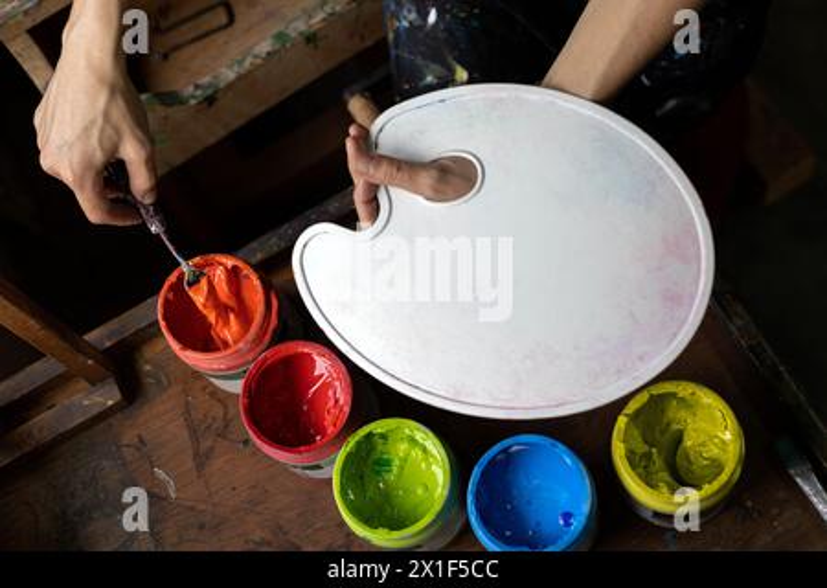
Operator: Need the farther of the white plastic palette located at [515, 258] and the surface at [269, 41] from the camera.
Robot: the surface at [269, 41]
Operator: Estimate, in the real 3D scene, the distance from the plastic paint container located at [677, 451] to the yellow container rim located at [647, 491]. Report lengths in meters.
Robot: 0.058 meters
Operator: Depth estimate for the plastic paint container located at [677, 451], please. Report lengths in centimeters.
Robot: 103.9 centimeters
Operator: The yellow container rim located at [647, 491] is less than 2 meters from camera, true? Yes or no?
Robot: yes
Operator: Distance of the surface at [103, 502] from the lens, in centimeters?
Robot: 114.1 centimeters
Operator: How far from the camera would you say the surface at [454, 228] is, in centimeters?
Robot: 102.8 centimeters
